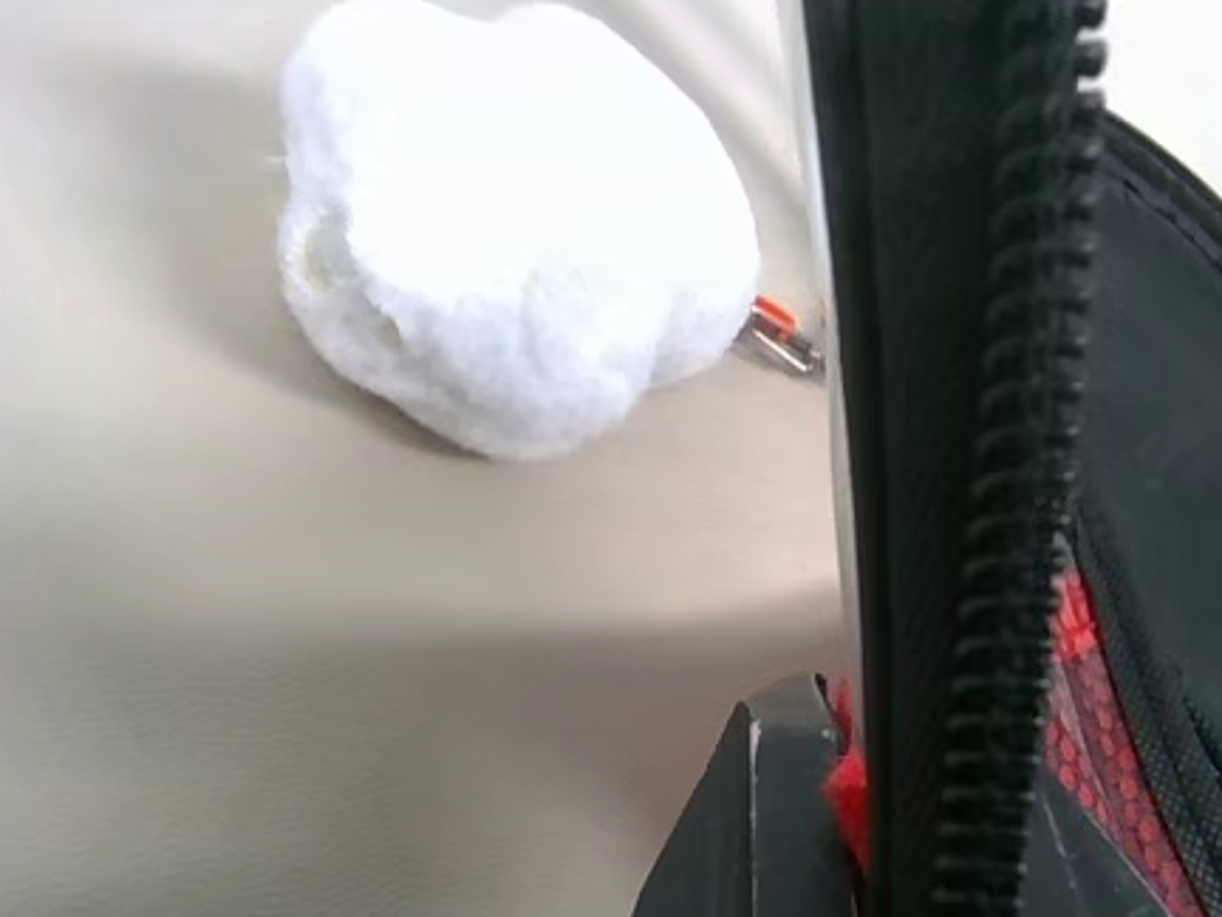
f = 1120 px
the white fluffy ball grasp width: 0.066m
